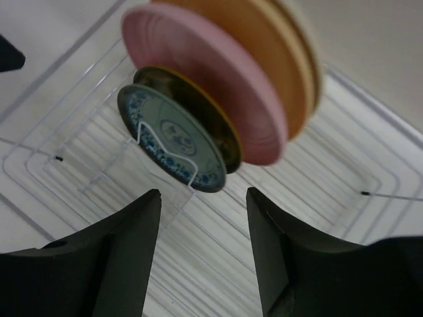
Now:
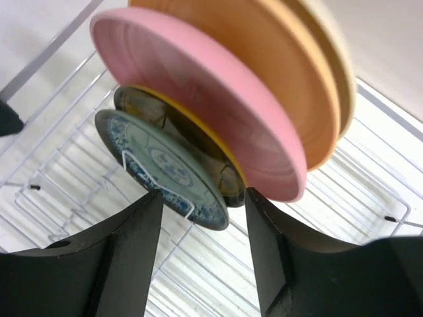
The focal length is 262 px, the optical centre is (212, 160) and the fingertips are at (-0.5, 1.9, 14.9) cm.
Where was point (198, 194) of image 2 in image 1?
[200, 162]
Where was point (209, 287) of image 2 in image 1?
[206, 247]
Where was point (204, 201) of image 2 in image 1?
[205, 168]
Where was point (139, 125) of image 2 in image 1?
[158, 98]
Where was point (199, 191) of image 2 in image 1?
[201, 159]
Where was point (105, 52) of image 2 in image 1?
[129, 42]
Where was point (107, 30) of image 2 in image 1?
[132, 23]
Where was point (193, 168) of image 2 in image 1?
[199, 136]
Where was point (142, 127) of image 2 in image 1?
[160, 100]
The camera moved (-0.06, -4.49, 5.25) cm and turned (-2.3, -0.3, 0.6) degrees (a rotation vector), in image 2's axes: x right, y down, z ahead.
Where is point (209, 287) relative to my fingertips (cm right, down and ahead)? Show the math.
Same point in image 1: (206, 247)
Lens distortion: small
With the camera's turn undone = (206, 247) rotated by (2.3, 0.3, -0.6) degrees = (208, 236)
Disparity in y = 236 - 287 = -51 px
Pixels from centre = 236 - 160 = 76 px
Depth = (focal length * move down - pixels from centre * move ahead) / disparity = (262 * (-4.49) - 76 * 5.25) / (-51) = (-1176.38 - 399) / (-51) = -1575.38 / (-51) = 30.9 cm
Right of the camera ~ -0.4 cm
Down from the camera ~ 15.2 cm
Offset = (right, down, depth) - fingertips = (-0.4, 15.2, 30.9) - (-0.5, 1.9, 14.9) = (0.1, 13.3, 16.0) cm
Is that point where the fingertips would close? no
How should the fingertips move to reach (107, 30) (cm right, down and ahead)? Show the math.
Same point in image 1: (132, 23)
Lens distortion: small
With the camera's turn undone = (132, 23) rotated by (2.3, 0.3, -0.6) degrees = (130, 10)
Disparity in x = 130 - 107 = 23 px
Pixels from centre = 130 - 212 = -82 px
Depth = (focal length * move right - pixels from centre * move ahead) / disparity = (262 * (-0.06) - (-82) * 5.25) / 23 = (-15.72 - (-430.5)) / 23 = 414.78 / 23 = 18.0 cm
Right of the camera ~ -7.3 cm
Down from the camera ~ -9.1 cm
Offset = (right, down, depth) - fingertips = (-7.3, -9.1, 18.0) - (-0.5, 1.9, 14.9) = (-6.8, -11.0, 3.1) cm
Is that point where the fingertips would close? no
